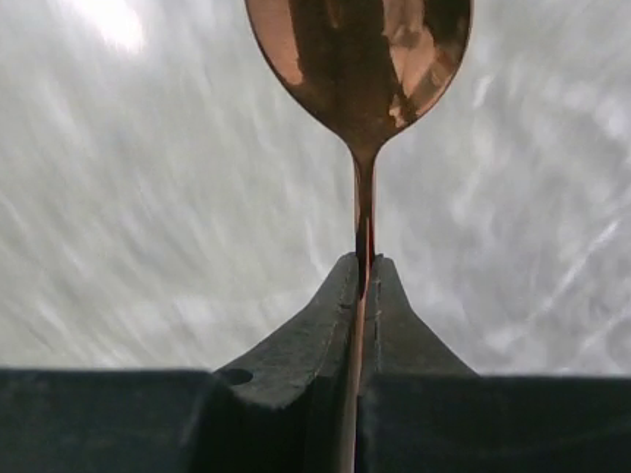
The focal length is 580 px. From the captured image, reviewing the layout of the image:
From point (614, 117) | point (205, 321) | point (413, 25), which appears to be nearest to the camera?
point (413, 25)

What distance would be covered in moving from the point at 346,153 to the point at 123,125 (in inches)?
3.85

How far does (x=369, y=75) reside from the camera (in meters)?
0.11

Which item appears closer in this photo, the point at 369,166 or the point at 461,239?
the point at 369,166

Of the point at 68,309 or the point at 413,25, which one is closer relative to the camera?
the point at 413,25

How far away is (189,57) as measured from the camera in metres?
0.25

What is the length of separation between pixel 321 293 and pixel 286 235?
154 millimetres

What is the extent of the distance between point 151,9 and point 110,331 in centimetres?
15.2

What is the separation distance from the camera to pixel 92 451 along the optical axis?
1.32 inches

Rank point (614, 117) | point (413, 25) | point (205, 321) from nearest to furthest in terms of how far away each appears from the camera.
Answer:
point (413, 25)
point (614, 117)
point (205, 321)

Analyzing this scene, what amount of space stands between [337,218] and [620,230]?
13.4 centimetres

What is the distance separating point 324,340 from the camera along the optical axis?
92 millimetres

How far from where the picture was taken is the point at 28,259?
285mm

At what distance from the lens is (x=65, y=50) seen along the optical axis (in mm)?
252

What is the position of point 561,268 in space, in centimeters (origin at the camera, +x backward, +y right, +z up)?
(-26.6, 11.8, -1.6)

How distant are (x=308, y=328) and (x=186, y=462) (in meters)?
0.07

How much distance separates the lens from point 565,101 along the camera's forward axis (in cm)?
24.0

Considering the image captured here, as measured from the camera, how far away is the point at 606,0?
22.5cm

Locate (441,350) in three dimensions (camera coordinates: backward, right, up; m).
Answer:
(-0.086, 0.019, -0.017)

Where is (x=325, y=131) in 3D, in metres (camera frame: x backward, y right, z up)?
(-0.254, 0.005, 0.047)

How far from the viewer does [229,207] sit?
26.9cm

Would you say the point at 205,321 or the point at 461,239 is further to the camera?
the point at 205,321
